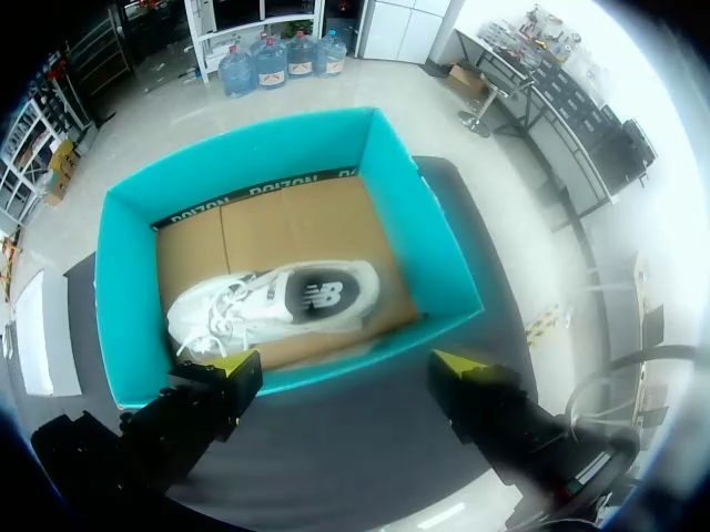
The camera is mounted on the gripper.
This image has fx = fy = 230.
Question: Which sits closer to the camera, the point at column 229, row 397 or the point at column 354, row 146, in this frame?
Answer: the point at column 229, row 397

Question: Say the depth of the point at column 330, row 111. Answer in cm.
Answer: ~25.2 centimetres

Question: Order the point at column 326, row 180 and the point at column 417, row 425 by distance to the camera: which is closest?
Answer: the point at column 417, row 425

